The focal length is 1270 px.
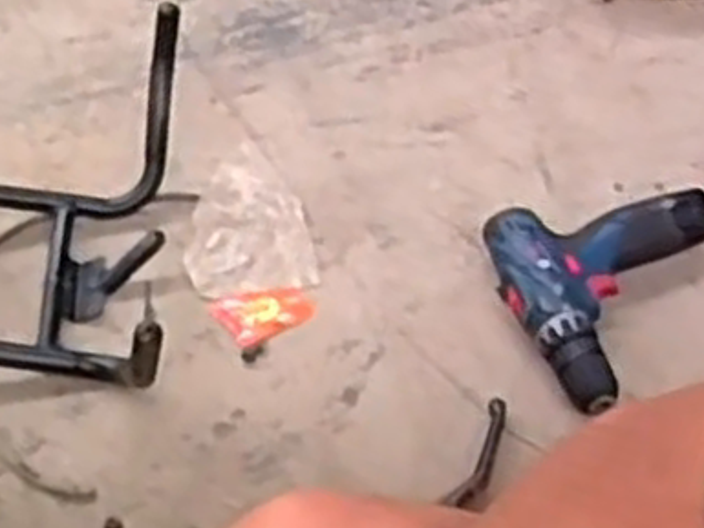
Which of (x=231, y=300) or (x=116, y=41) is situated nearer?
(x=231, y=300)

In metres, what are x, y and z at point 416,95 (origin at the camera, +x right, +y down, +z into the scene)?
(0.057, -0.150, 1.135)

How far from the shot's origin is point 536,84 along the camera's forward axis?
1.142 metres

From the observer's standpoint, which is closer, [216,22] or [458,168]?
[458,168]

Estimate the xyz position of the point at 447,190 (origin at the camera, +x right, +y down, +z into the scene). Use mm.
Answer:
(79, -61, 1057)

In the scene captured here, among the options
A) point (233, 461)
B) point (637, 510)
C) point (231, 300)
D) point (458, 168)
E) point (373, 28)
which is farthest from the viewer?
point (373, 28)

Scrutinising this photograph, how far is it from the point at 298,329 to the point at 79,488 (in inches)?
7.91

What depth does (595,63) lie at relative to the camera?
1.159m

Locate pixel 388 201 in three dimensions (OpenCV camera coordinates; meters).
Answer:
(0.030, -0.051, 1.047)

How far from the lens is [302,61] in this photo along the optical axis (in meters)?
1.158

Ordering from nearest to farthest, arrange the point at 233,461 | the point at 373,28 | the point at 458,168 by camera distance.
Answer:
the point at 233,461 < the point at 458,168 < the point at 373,28

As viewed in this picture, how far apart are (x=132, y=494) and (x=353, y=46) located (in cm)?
49.4

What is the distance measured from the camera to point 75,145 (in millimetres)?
1081

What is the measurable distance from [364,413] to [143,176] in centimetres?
27.0

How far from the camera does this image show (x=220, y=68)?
45.33 inches

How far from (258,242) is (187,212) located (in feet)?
0.226

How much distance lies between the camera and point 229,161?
42.22 inches

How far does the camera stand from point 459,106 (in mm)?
1126

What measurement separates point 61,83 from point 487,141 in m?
0.382

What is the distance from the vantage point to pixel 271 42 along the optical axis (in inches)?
46.03

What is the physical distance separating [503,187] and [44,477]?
0.440 m

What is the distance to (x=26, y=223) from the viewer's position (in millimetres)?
1019

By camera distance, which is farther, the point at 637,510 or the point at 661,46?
the point at 661,46
